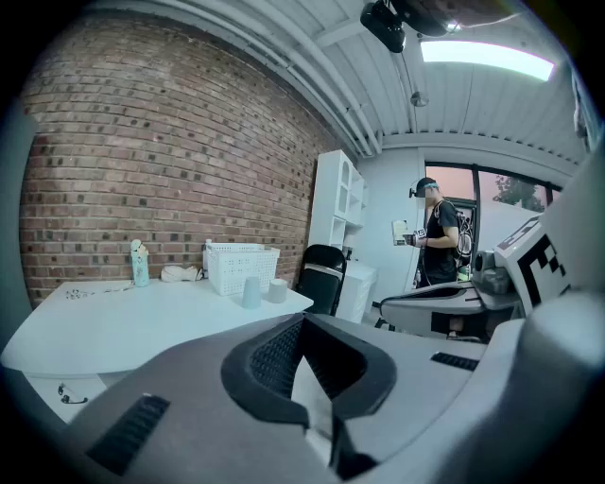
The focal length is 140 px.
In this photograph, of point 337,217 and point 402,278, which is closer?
point 337,217

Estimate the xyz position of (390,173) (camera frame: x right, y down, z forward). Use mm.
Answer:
(1416, -1130, 1926)

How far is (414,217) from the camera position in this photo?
174.8 cm

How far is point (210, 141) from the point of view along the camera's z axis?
0.670m

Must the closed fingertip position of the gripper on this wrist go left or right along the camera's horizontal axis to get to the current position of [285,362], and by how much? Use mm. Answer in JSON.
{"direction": "left", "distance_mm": 19}

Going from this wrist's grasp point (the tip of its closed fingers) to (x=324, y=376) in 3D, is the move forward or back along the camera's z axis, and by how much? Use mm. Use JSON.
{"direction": "back", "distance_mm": 33}

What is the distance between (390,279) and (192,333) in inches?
91.35

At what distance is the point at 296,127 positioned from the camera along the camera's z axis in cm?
114.5

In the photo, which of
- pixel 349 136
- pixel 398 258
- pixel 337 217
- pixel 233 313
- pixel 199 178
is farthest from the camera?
pixel 398 258

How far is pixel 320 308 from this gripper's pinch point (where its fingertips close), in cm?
117.9

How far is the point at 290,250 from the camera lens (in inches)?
53.52

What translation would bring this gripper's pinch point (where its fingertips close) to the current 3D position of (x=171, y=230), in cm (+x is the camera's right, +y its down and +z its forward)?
(-72.1, -13.0, 51.0)

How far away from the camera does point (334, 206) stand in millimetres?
1254

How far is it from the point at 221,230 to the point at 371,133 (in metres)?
2.121

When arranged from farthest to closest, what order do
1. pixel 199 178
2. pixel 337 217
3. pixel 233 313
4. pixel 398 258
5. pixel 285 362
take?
pixel 398 258
pixel 337 217
pixel 199 178
pixel 233 313
pixel 285 362

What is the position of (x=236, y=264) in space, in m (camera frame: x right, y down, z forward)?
(-0.293, 0.090, 0.608)

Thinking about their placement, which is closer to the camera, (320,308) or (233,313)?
(233,313)

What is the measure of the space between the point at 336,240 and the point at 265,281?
88.0 centimetres

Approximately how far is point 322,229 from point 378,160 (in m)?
1.814

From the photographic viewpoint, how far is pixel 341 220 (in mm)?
1414

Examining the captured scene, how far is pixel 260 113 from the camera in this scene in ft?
2.807

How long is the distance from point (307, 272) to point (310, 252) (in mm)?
193

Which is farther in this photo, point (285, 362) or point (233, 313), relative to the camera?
point (233, 313)

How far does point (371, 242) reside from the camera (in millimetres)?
2098

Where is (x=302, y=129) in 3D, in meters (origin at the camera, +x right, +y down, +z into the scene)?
(0.001, -1.153, 1.201)

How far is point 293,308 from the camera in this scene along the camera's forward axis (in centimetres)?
59.5

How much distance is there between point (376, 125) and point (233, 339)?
2.808 m
